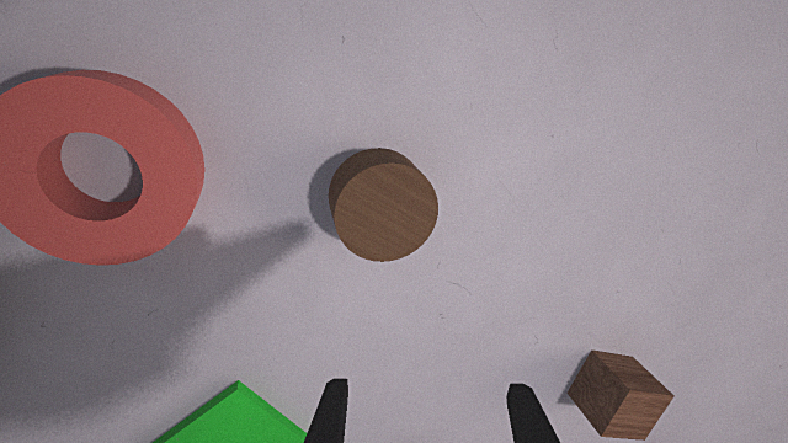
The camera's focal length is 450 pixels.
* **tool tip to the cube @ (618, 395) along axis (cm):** 9
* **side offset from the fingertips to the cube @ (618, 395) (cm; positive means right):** 12
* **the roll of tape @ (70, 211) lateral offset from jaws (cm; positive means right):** -12
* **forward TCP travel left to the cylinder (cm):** 9
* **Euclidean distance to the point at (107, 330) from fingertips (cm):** 16
